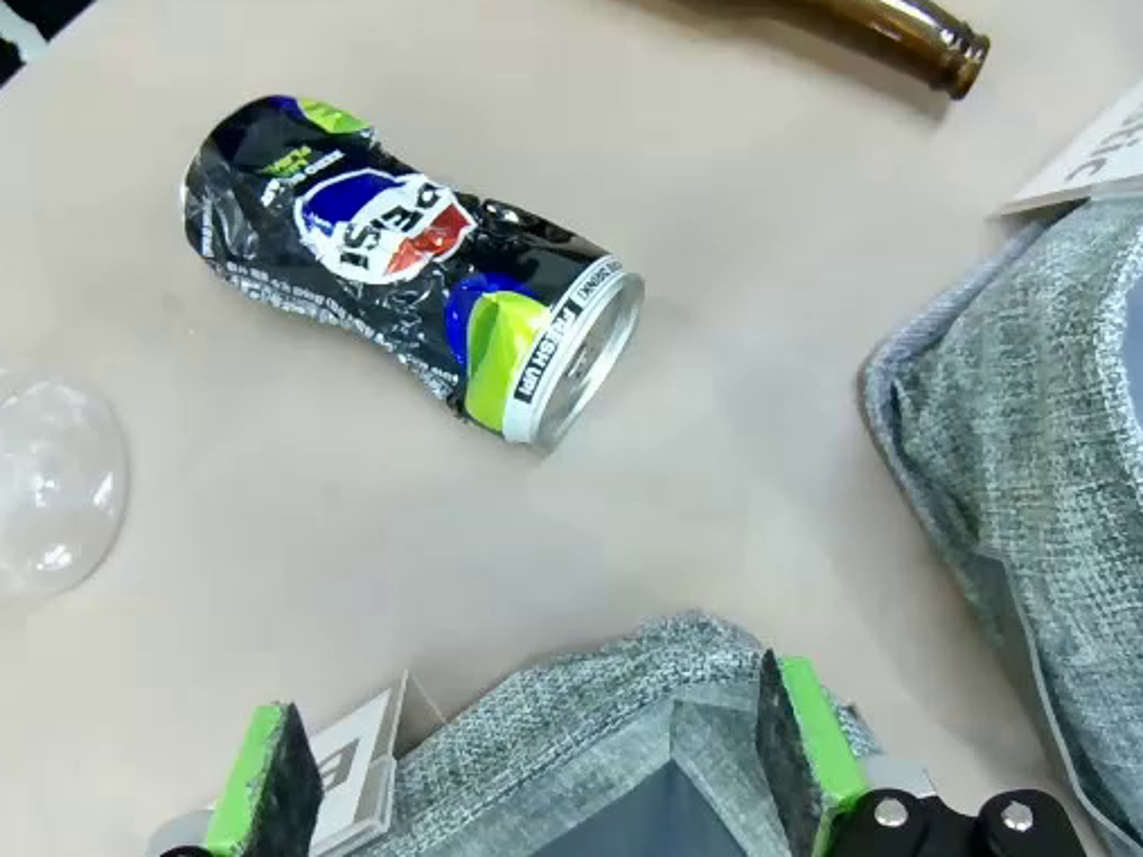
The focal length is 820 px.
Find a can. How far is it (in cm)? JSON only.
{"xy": [508, 312], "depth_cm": 19.1}
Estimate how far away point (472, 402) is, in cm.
21.1
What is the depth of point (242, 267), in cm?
22.4
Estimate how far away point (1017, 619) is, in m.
0.171
